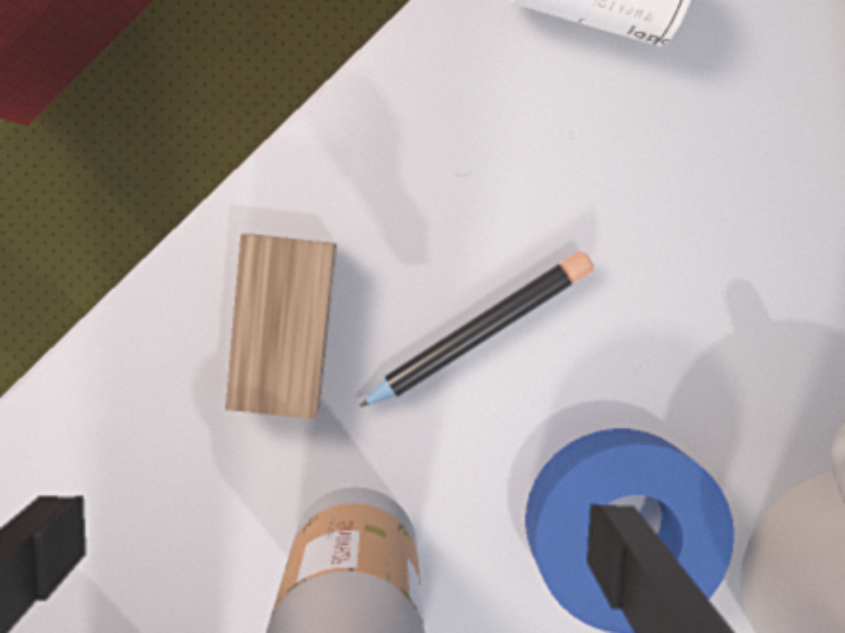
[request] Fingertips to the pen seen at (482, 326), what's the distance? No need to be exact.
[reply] 11 cm
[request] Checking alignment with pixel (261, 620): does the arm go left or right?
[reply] left
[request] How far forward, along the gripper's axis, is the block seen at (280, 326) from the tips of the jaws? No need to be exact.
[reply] 8 cm
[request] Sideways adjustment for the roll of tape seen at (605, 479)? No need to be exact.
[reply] 8 cm to the right
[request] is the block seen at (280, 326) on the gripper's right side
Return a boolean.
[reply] false
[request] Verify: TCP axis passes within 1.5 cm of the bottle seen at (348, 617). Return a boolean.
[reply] false
